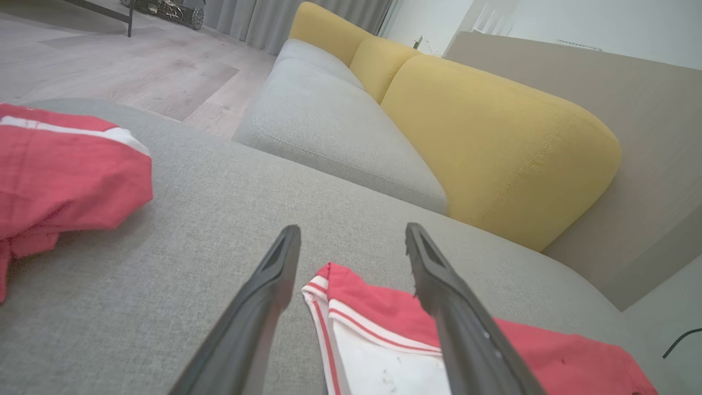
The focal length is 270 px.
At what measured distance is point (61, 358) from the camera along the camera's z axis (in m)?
0.123

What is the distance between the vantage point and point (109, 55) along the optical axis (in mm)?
1259

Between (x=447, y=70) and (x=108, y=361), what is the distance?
4.003 feet

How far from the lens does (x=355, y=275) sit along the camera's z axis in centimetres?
22.5

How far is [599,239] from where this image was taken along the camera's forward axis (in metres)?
0.688

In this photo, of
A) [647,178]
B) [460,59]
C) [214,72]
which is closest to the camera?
[647,178]

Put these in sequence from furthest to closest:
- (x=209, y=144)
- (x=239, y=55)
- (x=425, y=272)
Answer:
(x=239, y=55) → (x=209, y=144) → (x=425, y=272)

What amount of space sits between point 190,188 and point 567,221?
0.885m

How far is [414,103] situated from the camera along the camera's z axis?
3.833 ft

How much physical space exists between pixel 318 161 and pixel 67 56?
54.73 inches

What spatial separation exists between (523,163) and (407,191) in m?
0.280

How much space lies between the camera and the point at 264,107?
632 millimetres

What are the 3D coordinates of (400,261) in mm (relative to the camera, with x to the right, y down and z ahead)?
(55, 58, 298)

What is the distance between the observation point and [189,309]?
0.549 ft

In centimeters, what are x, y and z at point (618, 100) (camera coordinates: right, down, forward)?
(77.2, -31.4, 72.9)

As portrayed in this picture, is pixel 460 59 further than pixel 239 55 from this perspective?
No

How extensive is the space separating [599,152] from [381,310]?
715mm

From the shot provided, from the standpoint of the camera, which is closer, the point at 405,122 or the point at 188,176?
the point at 188,176

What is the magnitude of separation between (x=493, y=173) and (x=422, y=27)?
6.361ft

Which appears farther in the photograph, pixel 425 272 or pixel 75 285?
pixel 75 285

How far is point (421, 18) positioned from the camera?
84.14 inches

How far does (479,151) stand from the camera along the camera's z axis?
740 millimetres

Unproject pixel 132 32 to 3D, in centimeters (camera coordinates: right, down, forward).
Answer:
(-142.7, -115.9, 166.4)
